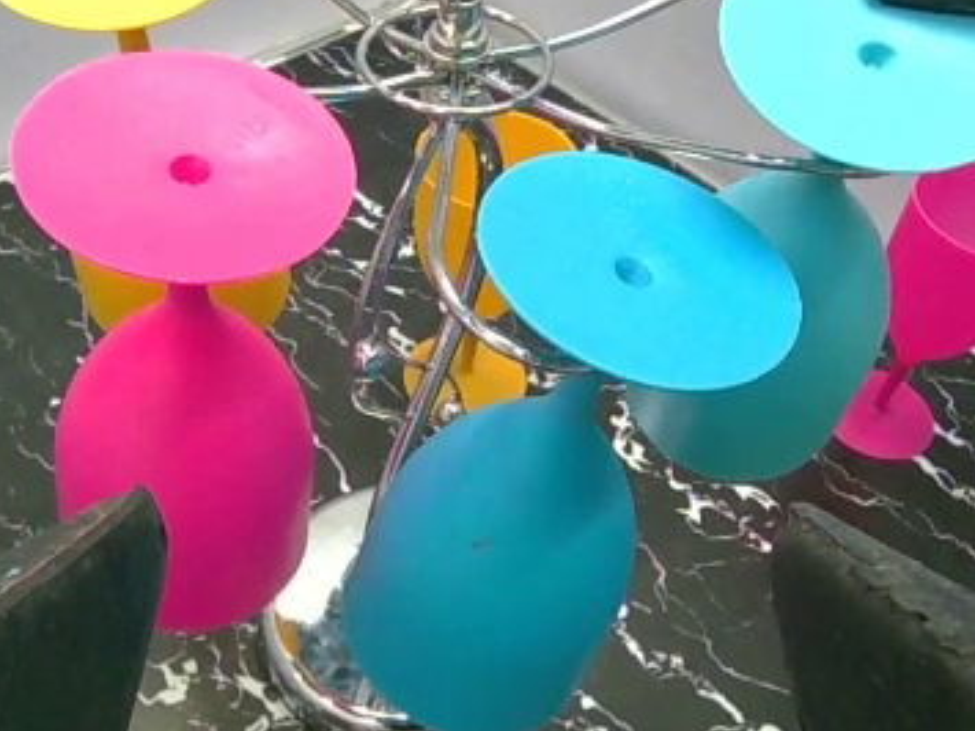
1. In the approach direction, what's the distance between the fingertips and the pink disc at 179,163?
4.6 in
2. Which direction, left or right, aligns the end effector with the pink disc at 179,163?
left
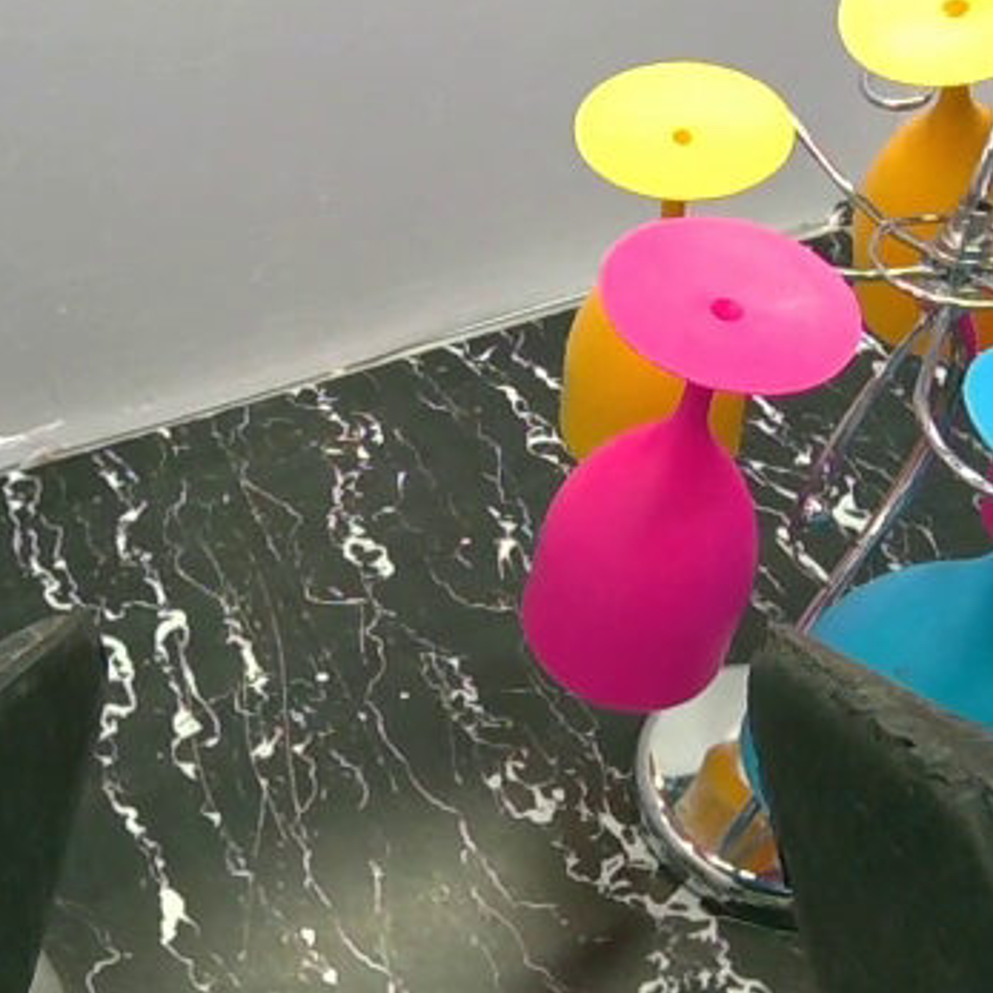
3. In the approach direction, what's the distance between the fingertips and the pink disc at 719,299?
6.8 in
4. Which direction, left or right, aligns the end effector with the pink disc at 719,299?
right
